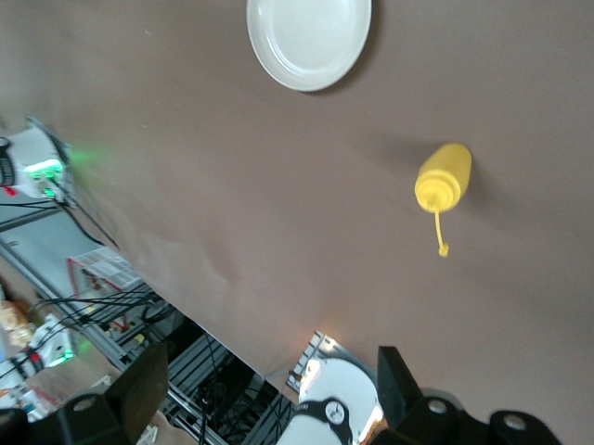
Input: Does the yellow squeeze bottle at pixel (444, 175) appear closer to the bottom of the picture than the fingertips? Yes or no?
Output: no
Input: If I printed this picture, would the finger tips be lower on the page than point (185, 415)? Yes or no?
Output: no
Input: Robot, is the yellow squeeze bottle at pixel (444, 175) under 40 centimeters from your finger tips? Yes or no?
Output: yes
